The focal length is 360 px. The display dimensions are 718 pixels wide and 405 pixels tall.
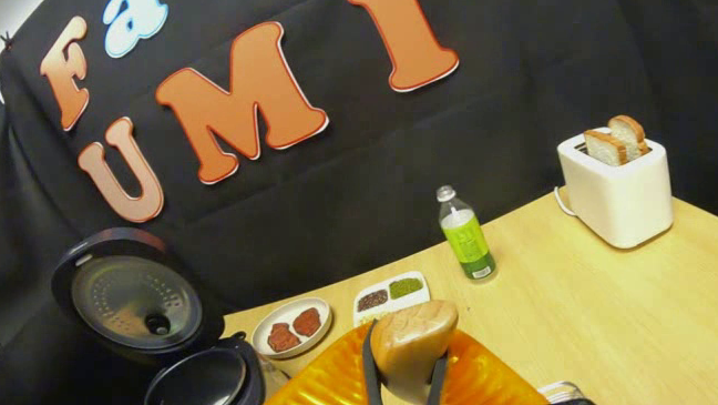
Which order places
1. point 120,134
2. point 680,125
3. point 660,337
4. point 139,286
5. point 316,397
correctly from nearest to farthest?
1. point 316,397
2. point 660,337
3. point 139,286
4. point 680,125
5. point 120,134

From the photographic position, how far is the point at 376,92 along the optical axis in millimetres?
738

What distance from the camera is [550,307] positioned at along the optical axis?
0.453 meters

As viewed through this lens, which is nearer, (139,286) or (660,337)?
(660,337)

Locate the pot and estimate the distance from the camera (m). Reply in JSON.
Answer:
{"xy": [129, 294], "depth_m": 0.410}

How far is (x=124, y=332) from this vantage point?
1.385 feet

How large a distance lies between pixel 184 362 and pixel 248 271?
503 millimetres

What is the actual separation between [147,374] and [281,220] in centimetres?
54.3

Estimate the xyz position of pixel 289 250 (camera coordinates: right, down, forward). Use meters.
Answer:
(-0.183, 0.144, 0.914)

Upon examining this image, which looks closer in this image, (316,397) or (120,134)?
(316,397)

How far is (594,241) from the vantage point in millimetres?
523

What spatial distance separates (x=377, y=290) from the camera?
747mm

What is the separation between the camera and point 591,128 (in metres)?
0.727

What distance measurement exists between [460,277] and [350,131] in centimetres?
42.7

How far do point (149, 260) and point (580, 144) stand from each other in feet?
2.367

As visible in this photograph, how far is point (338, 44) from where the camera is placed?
0.700 meters

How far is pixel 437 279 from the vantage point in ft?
2.280

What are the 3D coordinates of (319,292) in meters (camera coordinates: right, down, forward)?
(-0.105, 0.264, 0.887)
